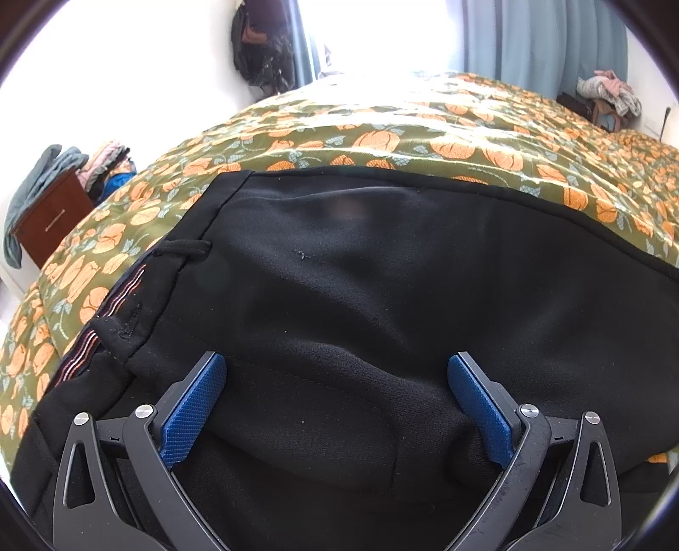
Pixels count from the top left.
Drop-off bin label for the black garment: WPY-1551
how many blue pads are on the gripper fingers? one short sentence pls There are two blue pads.
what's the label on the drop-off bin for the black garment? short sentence The bin label is WPY-1551.
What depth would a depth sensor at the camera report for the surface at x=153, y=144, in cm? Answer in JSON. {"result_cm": 123.6}
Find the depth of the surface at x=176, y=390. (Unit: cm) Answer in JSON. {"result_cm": 7.3}
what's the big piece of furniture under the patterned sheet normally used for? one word Sleeping
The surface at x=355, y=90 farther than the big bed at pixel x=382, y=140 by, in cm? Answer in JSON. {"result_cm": 28.4}
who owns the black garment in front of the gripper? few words Can't tell from the photo
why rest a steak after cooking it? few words So it keeps its juices
